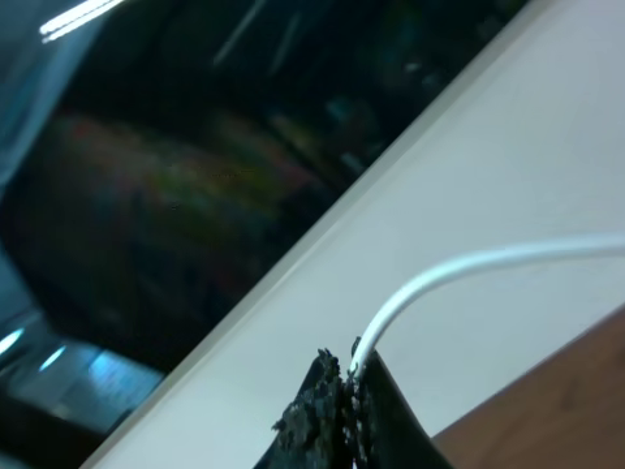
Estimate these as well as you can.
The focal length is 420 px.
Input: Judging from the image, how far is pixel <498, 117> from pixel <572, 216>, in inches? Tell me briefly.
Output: ~6 inches
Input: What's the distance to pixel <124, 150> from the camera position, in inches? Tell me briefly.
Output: About 30 inches from the camera.
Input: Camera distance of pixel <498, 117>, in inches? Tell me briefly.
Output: About 20 inches from the camera.
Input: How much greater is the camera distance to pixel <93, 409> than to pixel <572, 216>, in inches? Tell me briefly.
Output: 16 inches.
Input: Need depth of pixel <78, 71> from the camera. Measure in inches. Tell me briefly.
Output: The camera is 28 inches from pixel <78, 71>.
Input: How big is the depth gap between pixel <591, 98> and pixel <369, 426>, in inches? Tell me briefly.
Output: 17 inches more distance.
